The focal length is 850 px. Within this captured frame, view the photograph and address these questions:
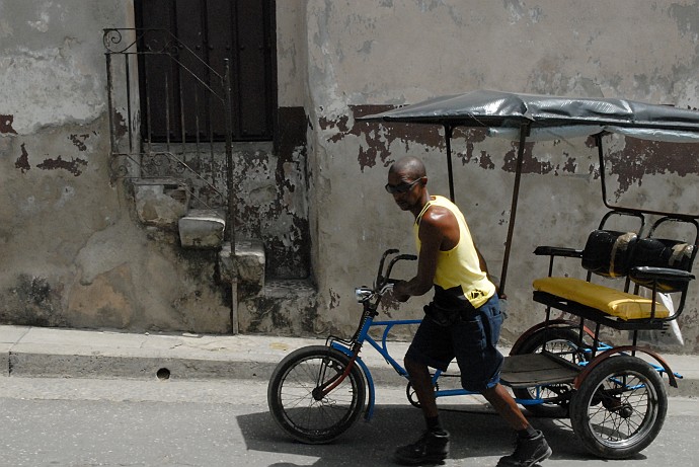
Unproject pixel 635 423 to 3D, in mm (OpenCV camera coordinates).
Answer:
(1733, 1153, 5129)

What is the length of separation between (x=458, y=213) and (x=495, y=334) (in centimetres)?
67

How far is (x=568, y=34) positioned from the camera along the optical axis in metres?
6.51

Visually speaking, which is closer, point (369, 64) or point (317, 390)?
point (317, 390)

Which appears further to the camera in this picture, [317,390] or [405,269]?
[405,269]

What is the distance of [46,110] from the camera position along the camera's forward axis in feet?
20.8

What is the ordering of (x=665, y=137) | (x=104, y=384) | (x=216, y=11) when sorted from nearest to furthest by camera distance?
(x=665, y=137)
(x=104, y=384)
(x=216, y=11)

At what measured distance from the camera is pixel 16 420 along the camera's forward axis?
5.00m

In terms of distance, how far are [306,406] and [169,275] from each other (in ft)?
6.87

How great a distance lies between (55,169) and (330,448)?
314 centimetres

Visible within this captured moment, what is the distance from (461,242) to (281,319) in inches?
102

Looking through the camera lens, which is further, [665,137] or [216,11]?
[216,11]

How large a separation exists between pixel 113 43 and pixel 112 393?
2.59 meters

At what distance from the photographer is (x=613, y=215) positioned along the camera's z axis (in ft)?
21.7

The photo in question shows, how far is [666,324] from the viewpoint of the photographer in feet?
16.5

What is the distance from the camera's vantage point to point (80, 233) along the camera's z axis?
6.48 meters

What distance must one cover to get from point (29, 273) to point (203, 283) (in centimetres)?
132

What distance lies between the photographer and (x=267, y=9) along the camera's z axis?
696 cm

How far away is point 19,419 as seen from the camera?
5.02 m

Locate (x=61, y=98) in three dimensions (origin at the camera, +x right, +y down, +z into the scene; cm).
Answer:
(-216, -101, 634)

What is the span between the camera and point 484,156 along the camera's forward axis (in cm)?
656

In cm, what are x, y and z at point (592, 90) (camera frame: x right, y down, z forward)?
(188, -111, 657)

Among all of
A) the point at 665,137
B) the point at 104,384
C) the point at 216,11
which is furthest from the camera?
the point at 216,11
